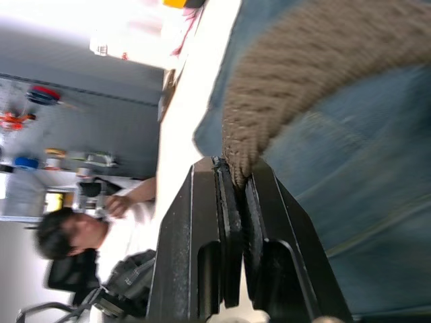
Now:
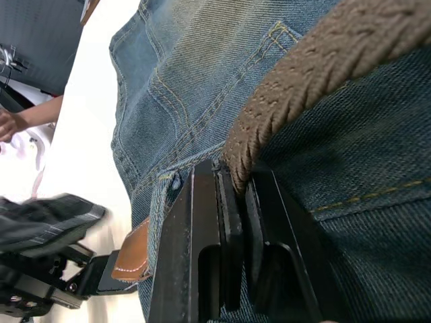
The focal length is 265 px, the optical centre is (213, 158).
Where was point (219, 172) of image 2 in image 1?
on the gripper
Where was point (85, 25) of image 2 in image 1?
[162, 123]
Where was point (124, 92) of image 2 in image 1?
hidden
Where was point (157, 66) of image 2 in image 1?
hidden
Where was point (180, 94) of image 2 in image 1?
hidden
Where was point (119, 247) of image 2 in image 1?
hidden
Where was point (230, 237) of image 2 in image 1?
on the gripper
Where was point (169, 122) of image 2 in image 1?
hidden
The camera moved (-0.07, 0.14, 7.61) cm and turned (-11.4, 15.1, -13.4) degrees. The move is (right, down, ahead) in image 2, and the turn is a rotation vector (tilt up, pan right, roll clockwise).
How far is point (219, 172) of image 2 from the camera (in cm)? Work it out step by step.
Same point in image 1: it moves with the camera, so can't triangulate
Depth by eye ≈ 7.7 cm
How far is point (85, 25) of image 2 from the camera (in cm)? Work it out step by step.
Same point in image 1: (162, 123)
Lens distortion: small
With the camera's turn undone = (162, 123) rotated by (11.4, -15.1, 13.4) degrees = (97, 40)
Parallax in y = 40 − 25 = 15 px
Pixels from centre = 40 − 158 = -118 px
Depth = (focal length × move down − pixels from centre × move ahead) / parallax = (265 × 0.14 − (-118) × 7.61) / 15 = (37.1 − (-897.98)) / 15 = 935.08 / 15 = 62.3 cm
